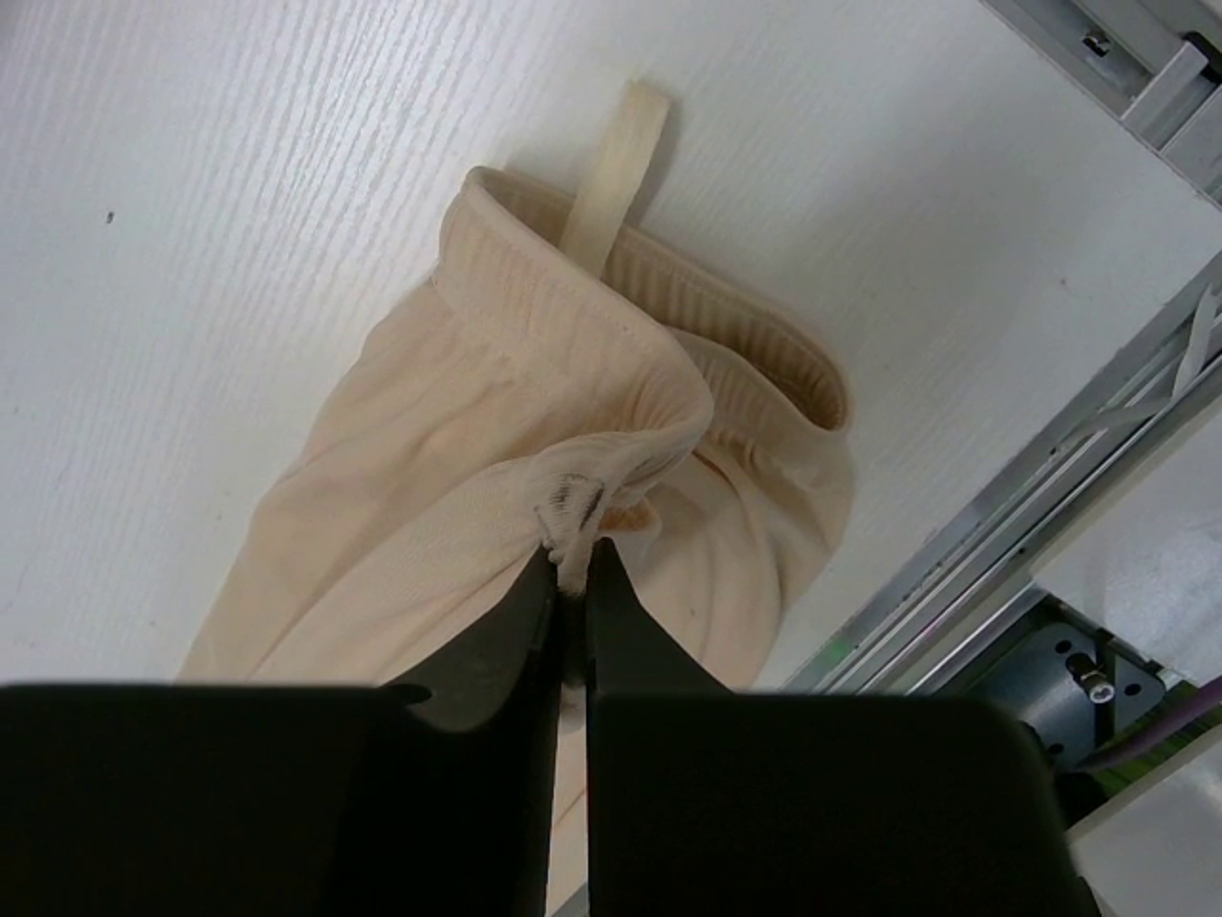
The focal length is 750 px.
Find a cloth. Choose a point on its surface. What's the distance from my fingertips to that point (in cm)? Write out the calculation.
Where the fingertips would meet: pixel (579, 553), depth ≈ 14.9 cm
Cloth: pixel (537, 400), depth ≈ 21.8 cm
Forward = object depth - fingertip depth = 21.8 - 14.9 = 6.9 cm
Right of the fingertips ≈ -1.5 cm
Down from the fingertips ≈ -3.7 cm
Distance = √(forward² + right² + down²) = √(6.9² + (-1.5)² + (-3.7)²) = 8.0 cm
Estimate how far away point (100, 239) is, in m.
0.239
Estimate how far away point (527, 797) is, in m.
0.062
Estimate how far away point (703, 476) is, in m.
0.250
